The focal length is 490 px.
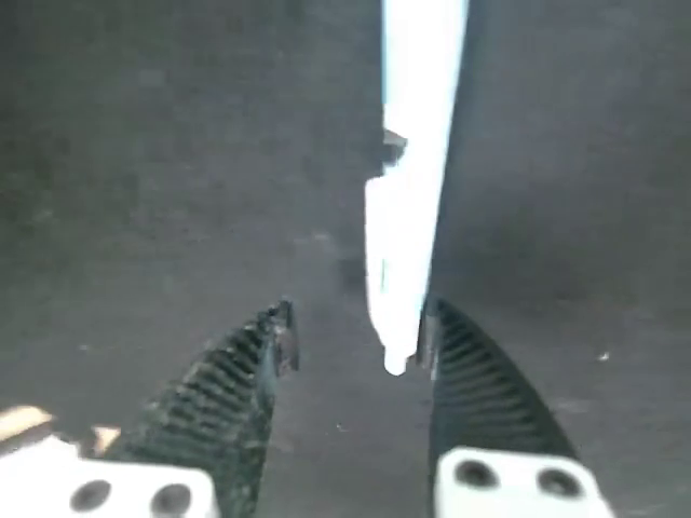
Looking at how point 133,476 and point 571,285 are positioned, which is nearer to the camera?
point 133,476

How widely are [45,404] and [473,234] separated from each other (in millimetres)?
161

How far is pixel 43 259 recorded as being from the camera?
0.473ft

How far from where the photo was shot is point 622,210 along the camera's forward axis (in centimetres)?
11.9

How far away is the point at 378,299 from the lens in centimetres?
13.8

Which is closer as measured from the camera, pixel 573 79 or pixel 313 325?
pixel 573 79

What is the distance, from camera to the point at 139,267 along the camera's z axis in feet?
0.467

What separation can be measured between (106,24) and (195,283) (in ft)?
0.228

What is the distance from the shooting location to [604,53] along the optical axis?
0.102 meters

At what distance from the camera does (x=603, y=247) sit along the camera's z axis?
0.125m

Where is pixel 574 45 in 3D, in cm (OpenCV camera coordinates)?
(4.9, -4.4, 10.2)

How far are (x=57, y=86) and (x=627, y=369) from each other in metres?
0.170

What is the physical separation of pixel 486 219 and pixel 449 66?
40 mm

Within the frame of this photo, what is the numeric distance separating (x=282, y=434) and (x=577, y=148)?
0.130 m

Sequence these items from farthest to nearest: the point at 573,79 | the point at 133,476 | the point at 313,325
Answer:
the point at 313,325, the point at 573,79, the point at 133,476

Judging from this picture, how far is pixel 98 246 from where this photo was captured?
14.0 centimetres

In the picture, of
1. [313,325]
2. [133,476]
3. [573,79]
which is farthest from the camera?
[313,325]

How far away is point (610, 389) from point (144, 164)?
0.483ft

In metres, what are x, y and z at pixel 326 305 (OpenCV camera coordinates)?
(-0.004, 0.015, 0.143)

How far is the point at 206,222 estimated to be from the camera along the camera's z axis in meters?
0.133

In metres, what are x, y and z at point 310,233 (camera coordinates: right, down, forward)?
(-0.008, -0.006, 0.131)

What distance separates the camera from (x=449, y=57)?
0.100 metres

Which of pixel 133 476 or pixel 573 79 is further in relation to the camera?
pixel 573 79
